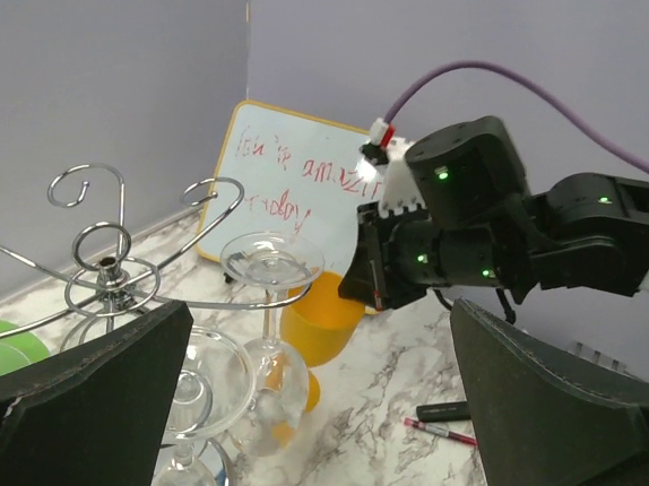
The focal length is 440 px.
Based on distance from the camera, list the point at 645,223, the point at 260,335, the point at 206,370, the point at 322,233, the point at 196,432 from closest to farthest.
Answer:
1. the point at 196,432
2. the point at 206,370
3. the point at 645,223
4. the point at 260,335
5. the point at 322,233

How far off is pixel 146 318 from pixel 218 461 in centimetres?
46.3

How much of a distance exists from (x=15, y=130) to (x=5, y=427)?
66.2cm

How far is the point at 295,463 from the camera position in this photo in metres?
0.527

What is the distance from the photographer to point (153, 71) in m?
0.720

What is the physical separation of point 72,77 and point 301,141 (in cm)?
33.6

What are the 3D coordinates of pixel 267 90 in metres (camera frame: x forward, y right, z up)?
(0.882, -0.112, 0.299)

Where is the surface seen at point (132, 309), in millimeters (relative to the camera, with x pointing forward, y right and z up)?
(283, -121, -42)

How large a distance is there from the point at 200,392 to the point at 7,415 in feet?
0.536

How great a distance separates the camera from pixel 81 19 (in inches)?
23.65

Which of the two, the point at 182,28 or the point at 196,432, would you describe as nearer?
the point at 196,432

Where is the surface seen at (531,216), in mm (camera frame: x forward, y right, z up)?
(307, 146, 19)

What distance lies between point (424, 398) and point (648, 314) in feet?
1.207

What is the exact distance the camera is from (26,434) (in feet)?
0.239

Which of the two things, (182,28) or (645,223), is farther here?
(182,28)

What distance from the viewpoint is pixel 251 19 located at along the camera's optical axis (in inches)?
32.58

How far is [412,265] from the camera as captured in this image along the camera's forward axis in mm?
371

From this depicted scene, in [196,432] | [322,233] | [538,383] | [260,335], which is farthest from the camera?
[322,233]

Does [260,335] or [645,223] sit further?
[260,335]

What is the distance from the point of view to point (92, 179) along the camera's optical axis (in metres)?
0.720

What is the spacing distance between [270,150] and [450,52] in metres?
0.320

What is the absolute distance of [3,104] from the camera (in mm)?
572

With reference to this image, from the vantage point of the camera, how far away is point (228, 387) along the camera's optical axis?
23.1cm
